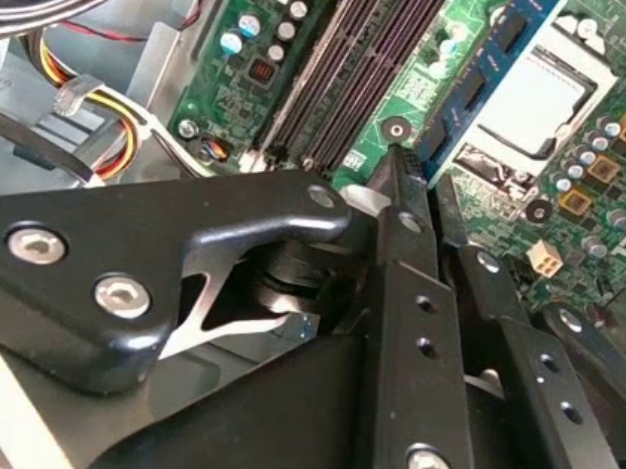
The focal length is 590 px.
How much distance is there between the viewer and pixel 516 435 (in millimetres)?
83

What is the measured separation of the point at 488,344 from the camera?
0.331 feet

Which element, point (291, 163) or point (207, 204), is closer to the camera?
point (207, 204)

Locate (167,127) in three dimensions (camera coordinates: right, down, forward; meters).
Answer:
(-0.059, -0.044, 0.248)

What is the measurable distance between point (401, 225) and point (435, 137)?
4.9cm

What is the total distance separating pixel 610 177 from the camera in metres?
0.23

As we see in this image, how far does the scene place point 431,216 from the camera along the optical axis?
0.474 ft

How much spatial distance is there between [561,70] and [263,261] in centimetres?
16.1

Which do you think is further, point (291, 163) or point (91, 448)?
point (291, 163)

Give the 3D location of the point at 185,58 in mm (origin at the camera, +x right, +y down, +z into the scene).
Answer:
(-51, -71, 240)

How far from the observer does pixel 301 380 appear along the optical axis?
0.262 feet

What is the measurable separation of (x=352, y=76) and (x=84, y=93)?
0.316 ft

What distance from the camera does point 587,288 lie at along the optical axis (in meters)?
0.27

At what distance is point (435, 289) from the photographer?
101 mm

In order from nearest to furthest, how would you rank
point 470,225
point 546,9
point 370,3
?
point 546,9 < point 370,3 < point 470,225

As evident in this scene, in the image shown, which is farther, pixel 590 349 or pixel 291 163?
pixel 291 163

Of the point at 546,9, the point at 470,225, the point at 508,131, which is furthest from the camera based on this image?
the point at 470,225

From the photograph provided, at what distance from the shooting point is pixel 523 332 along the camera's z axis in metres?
0.10

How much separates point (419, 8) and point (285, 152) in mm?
76

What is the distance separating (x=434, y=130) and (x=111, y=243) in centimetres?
10.8

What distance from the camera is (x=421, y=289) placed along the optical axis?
0.10 m

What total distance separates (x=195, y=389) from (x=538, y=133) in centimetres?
19.9

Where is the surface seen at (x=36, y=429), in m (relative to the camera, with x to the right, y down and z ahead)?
(-0.031, 0.022, 0.070)
